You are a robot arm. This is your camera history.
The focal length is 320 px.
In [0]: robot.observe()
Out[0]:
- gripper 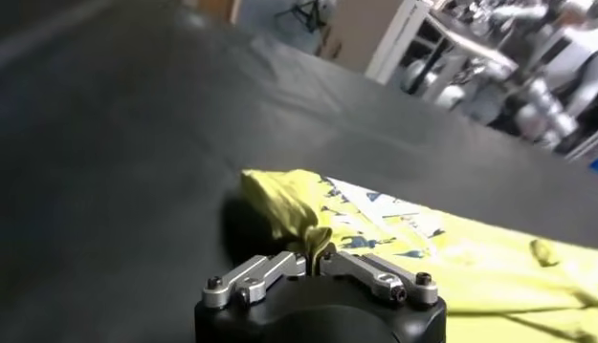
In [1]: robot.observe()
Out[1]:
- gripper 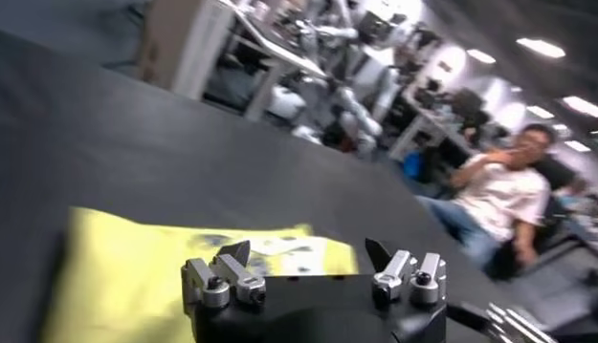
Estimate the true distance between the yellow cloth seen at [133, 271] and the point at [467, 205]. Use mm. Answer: Approximately 2083 millimetres.
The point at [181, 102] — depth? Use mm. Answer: Approximately 543 millimetres.
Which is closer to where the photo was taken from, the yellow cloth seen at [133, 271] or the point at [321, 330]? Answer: The point at [321, 330].
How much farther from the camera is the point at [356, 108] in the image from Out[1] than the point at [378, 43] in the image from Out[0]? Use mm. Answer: 647 millimetres.
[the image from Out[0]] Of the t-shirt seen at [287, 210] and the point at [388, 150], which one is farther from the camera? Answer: The point at [388, 150].
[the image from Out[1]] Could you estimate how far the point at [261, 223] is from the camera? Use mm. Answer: Approximately 411 millimetres.
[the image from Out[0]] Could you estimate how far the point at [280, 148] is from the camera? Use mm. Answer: Approximately 349 millimetres.
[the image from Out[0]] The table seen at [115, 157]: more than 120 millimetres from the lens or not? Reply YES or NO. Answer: YES.
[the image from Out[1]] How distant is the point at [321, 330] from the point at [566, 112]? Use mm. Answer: Approximately 6249 millimetres.
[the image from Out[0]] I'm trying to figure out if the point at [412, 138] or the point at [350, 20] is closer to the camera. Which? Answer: The point at [412, 138].
